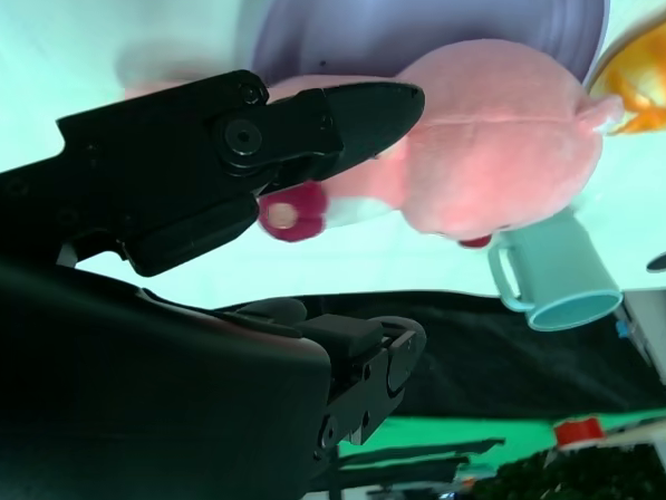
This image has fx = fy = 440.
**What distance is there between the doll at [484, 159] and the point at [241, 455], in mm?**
166 mm.

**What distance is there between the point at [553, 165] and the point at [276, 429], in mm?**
183 mm.

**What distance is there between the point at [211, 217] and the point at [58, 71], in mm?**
217 mm.

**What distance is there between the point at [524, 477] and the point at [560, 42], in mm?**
3173 mm.

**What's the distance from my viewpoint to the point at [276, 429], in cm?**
7.5 cm.

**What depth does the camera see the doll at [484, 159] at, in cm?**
19.4 cm.

